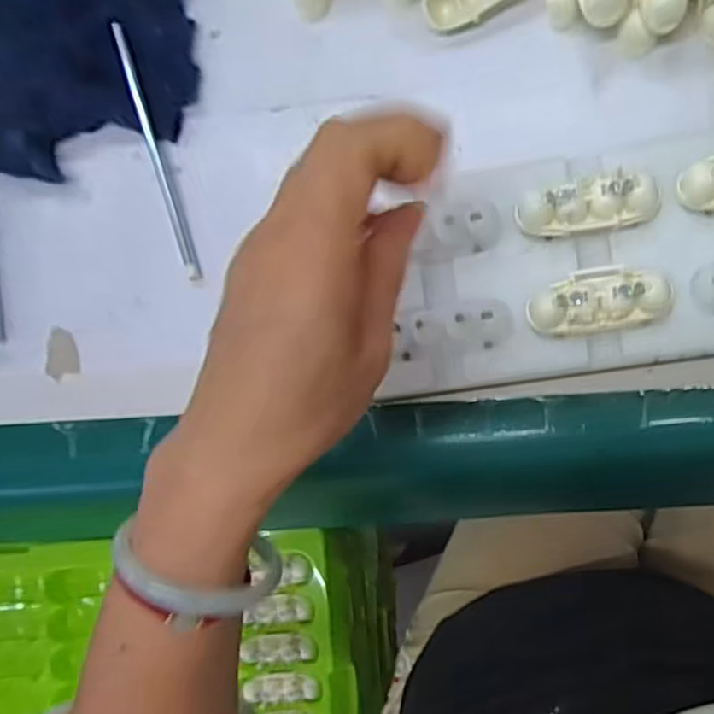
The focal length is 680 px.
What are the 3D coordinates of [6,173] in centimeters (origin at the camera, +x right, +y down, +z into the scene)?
(-18.1, -8.8, 44.6)

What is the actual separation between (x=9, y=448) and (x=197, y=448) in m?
0.219

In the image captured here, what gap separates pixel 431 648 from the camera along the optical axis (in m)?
0.411

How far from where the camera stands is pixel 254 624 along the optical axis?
1.698ft

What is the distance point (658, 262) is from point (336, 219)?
0.163 metres

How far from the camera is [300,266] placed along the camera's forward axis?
0.741ft

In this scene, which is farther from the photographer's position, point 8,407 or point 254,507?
point 8,407

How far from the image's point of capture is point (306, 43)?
1.366 ft

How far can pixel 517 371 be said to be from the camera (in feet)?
1.048

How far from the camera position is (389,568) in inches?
24.27

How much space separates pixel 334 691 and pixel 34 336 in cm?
30.6

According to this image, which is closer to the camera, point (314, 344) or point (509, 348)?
point (314, 344)

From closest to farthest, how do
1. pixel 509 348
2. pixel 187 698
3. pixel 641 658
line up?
1. pixel 187 698
2. pixel 509 348
3. pixel 641 658

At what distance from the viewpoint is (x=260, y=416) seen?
0.751ft

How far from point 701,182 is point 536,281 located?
8.3 centimetres

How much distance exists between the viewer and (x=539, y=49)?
14.49 inches

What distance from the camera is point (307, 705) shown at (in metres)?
0.501

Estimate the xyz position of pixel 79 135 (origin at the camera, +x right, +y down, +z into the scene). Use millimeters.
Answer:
(-140, -109, 438)

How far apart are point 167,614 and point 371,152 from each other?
171 mm

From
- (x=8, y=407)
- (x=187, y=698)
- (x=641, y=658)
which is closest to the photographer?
(x=187, y=698)

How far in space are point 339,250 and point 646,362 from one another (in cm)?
15.7

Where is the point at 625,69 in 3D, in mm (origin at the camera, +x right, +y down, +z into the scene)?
(137, -137, 354)

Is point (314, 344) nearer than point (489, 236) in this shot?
Yes
